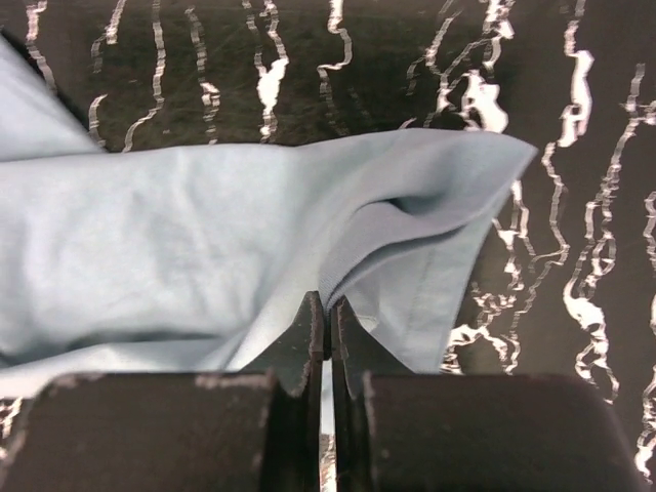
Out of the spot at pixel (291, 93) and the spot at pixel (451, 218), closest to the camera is the spot at pixel (451, 218).
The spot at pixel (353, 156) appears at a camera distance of 218 millimeters.
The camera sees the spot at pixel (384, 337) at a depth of 245 millimeters.
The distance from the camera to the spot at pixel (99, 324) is 248 millimeters.
